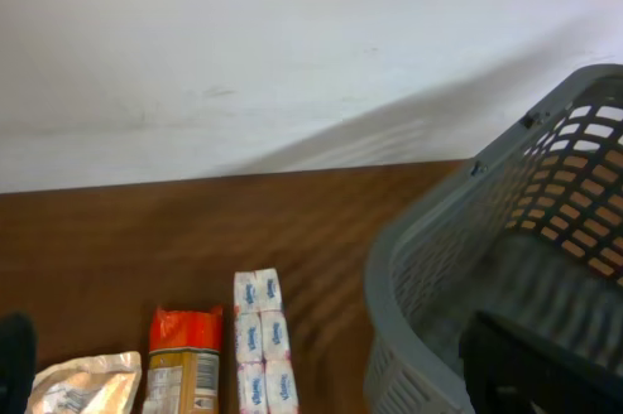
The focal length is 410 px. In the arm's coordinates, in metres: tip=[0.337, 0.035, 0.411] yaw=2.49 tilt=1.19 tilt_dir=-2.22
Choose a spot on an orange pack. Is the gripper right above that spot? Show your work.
Orange pack: pixel (183, 331)
Spot straight below the gripper: below the picture
Offset right in the picture: about -0.093 m
Offset up in the picture: about 0.158 m
Picture right, in the arm's axes = (cos(yaw), sin(yaw)) = (cos(2.49), sin(2.49)) = (-0.795, 0.606)
Picture up, in the arm's axes = (-sin(yaw), cos(yaw)) = (-0.606, -0.795)
Move = offset right * picture right + offset up * picture up = -0.093 * (-0.795, 0.606) + 0.158 * (-0.606, -0.795) = (-0.022, -0.182) m
Goal = tip + move = (0.337, 0.035) + (-0.022, -0.182) = (0.315, -0.147) m
Length of the move = sqrt((-0.022)^2 + (-0.182)^2) = 0.183 m
Lined up (within 0.02 m)? 0.183 >= 0.02, so no
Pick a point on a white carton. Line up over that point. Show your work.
White carton: pixel (249, 323)
Spot straight below the gripper: below the picture
Offset right in the picture: about -0.014 m
Offset up in the picture: about 0.154 m
Picture right, in the arm's axes = (cos(yaw), sin(yaw)) = (cos(2.49), sin(2.49)) = (-0.795, 0.606)
Picture up, in the arm's axes = (-sin(yaw), cos(yaw)) = (-0.606, -0.795)
Move = offset right * picture right + offset up * picture up = -0.014 * (-0.795, 0.606) + 0.154 * (-0.606, -0.795) = (-0.082, -0.131) m
Goal = tip + move = (0.337, 0.035) + (-0.082, -0.131) = (0.255, -0.096) m
Length of the move = sqrt((-0.082)^2 + (-0.131)^2) = 0.155 m
Already lined up (within 0.02 m)? 0.155 >= 0.02, so no
